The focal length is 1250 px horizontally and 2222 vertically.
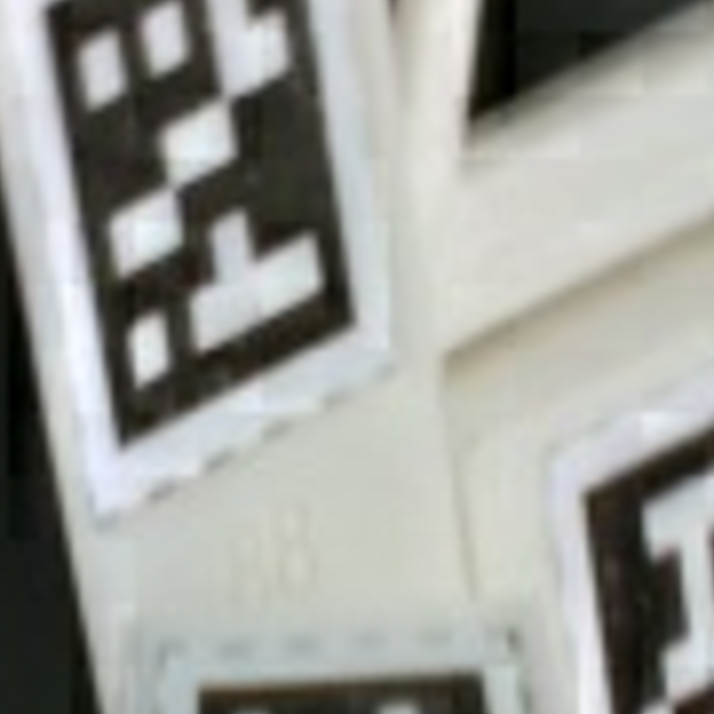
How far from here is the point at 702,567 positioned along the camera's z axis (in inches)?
4.51

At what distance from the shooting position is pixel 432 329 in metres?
0.11

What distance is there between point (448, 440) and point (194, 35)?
0.096 ft

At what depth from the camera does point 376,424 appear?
0.11 m

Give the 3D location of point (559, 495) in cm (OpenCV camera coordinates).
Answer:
(1.8, 0.7, 11.2)

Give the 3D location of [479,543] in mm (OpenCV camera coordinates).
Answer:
(11, 9, 111)

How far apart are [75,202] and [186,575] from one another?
20 millimetres

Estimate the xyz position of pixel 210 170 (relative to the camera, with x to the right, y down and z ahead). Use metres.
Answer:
(-0.012, -0.009, 0.104)

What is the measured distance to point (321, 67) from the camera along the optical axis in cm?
10.4

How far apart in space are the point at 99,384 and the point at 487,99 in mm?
107

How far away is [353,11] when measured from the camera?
0.343 ft

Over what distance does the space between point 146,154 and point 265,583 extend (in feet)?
0.07

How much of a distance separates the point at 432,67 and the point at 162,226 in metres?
0.03

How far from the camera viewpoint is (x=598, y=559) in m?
0.11

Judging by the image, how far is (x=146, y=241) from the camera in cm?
10.3

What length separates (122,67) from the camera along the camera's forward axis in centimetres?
10.2

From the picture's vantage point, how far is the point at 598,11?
7.90 inches

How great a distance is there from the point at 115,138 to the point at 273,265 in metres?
0.01
